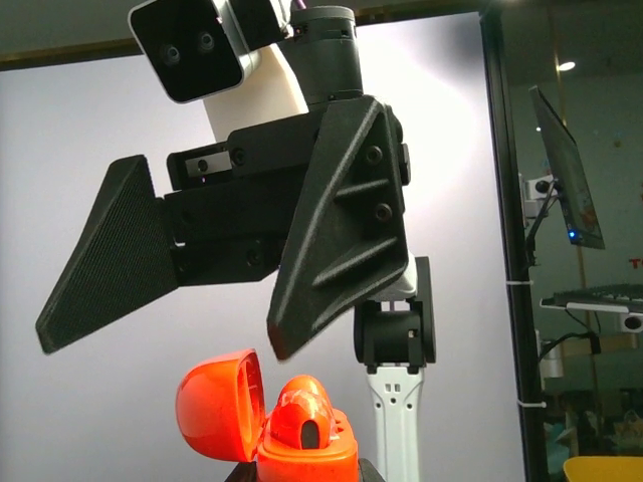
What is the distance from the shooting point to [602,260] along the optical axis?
2.464m

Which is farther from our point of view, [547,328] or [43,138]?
[43,138]

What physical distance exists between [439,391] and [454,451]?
0.351 ft

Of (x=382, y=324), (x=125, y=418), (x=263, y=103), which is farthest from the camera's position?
(x=125, y=418)

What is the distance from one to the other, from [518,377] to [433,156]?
417 mm

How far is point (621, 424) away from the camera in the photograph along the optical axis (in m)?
2.562

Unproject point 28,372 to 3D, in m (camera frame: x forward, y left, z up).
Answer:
(0.842, 0.585, -0.262)

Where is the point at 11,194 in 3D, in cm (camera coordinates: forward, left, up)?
(87.2, 64.0, 9.6)

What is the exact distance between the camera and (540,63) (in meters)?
2.565

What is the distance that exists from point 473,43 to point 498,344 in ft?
1.823

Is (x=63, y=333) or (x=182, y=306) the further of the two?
(x=182, y=306)

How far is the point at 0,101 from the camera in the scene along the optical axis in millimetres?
892

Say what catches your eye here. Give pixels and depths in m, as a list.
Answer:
- lid (220, 402): 0.081 m

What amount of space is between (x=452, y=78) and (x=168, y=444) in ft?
2.854

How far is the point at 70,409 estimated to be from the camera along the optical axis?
829mm

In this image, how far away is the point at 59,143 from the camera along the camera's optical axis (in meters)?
0.873

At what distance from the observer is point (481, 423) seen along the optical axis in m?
0.771

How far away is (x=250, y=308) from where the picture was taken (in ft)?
2.680
